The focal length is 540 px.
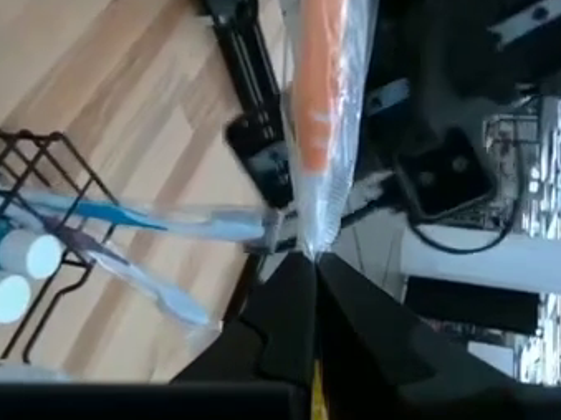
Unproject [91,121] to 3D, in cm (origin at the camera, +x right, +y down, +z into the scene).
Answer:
(-15.3, -7.2, 42.6)

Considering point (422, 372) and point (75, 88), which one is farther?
point (75, 88)

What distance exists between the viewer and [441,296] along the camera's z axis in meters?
5.492

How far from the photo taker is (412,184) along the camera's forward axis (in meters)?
0.303

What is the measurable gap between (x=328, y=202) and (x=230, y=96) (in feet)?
1.828

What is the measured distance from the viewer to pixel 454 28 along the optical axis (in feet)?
0.770

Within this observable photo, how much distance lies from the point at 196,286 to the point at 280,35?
1.224 feet

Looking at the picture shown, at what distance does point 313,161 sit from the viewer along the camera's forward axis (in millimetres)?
110

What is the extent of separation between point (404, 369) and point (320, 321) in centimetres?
2.8

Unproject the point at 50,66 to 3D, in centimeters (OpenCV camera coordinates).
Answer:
(-16.8, -10.4, 37.8)

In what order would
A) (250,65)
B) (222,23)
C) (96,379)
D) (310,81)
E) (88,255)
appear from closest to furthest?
(310,81), (88,255), (96,379), (222,23), (250,65)

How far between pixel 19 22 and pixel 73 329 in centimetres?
24.0

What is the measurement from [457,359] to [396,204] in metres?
0.256

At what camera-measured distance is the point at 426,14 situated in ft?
0.776

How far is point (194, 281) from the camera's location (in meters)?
0.612

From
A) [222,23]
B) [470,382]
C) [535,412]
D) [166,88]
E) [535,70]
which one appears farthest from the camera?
[222,23]

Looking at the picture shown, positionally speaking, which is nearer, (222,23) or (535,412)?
(535,412)

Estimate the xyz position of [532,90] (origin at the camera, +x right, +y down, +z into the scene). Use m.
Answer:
(0.116, -0.056, 0.249)

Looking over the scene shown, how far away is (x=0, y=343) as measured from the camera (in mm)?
369

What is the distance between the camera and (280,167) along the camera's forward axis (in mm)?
299

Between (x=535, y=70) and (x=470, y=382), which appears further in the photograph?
(x=535, y=70)

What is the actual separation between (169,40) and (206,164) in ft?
0.490

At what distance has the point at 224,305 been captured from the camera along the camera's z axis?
0.688 meters
